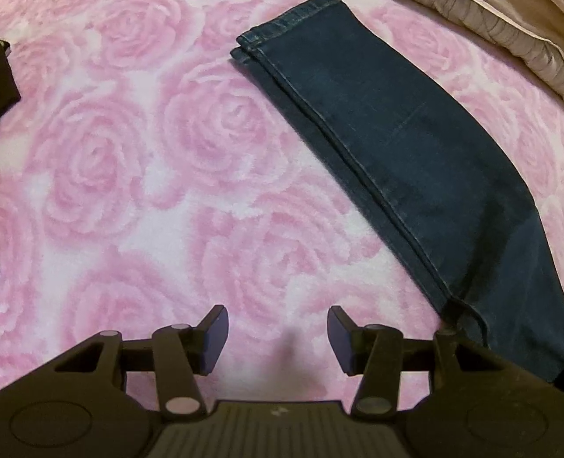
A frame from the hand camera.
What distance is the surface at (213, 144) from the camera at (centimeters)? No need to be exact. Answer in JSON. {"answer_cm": 24}
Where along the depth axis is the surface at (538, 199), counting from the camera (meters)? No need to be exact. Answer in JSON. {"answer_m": 0.31}
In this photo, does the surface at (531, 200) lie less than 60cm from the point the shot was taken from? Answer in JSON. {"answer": true}
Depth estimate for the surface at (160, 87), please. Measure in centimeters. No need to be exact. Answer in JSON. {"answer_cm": 24}
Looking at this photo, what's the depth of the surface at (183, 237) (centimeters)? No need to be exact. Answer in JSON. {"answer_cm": 22}
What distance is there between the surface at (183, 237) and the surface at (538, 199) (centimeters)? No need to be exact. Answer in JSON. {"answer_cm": 39}
